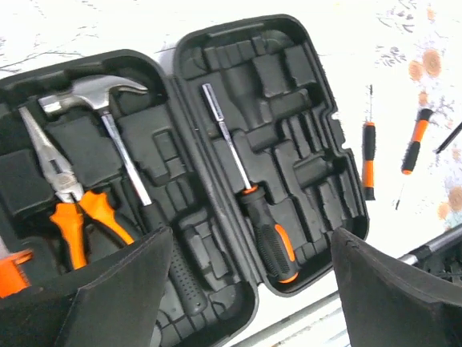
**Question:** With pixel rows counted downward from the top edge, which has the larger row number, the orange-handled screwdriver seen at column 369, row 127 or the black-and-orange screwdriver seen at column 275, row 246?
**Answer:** the black-and-orange screwdriver

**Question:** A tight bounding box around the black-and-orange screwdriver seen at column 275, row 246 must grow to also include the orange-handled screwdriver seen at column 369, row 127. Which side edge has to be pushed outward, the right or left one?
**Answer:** right

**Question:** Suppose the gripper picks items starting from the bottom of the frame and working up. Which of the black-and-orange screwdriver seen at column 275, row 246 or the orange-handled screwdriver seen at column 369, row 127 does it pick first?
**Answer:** the black-and-orange screwdriver

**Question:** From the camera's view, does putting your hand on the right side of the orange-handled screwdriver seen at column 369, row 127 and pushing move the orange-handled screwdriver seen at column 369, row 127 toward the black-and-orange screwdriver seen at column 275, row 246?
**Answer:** yes

